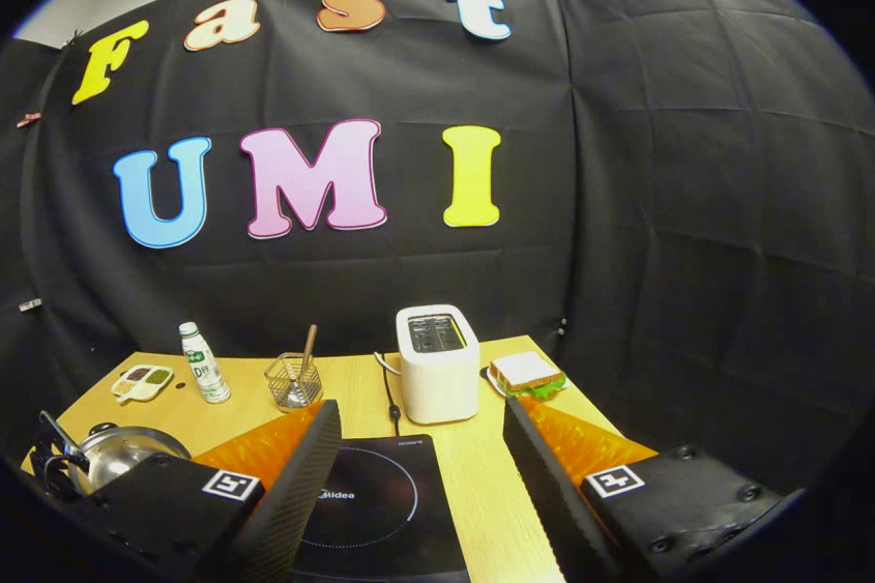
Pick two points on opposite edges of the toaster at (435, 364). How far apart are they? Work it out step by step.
True size ≈ 11.8 cm
Opposite edges: (400, 366), (479, 362)
Apparent size = √((479 - 400)² + (366 - 362)²) = 79 px
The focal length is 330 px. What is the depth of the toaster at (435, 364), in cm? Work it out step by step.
Distance from the camera = focal length × true size / apparent size = 330 × 11.8 / 79 = 49.3 cm
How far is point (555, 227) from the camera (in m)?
0.958
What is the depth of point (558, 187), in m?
0.935
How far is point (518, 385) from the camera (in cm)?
51.6
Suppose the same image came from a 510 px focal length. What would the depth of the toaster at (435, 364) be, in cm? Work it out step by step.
Distance from the camera = focal length × true size / apparent size = 510 × 11.8 / 79 = 76.2 cm
